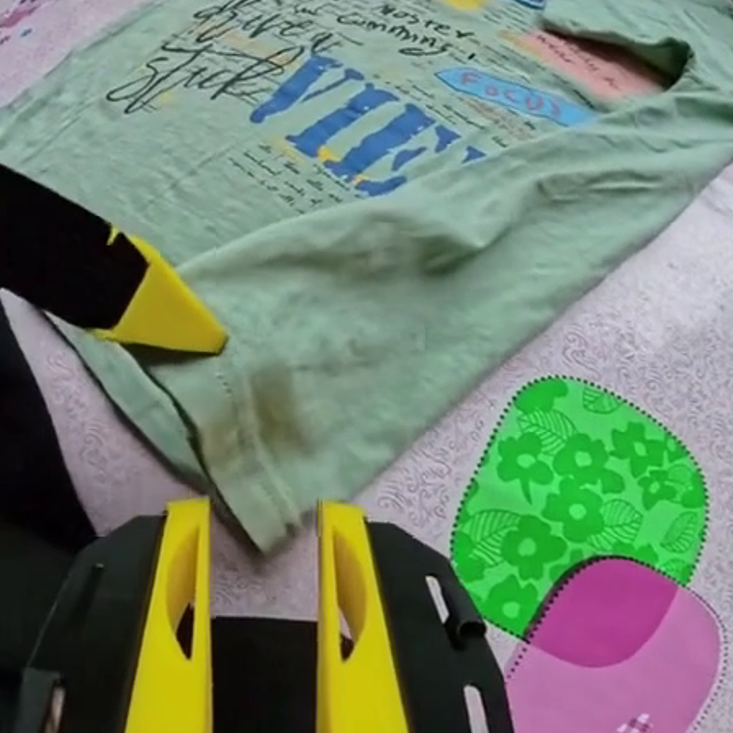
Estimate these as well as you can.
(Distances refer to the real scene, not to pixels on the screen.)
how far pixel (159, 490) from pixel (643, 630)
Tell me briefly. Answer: distance from pixel (159, 490) to pixel (643, 630) is roughly 27.9 cm
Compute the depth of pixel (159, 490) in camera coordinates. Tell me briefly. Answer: Along the camera's viewing axis, pixel (159, 490) is 21.7 cm out.
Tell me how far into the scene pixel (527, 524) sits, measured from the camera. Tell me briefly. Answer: The camera is separated from pixel (527, 524) by 22.0 cm.
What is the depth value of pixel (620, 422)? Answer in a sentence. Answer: From the viewpoint of this photo, pixel (620, 422) is 23.7 cm away.
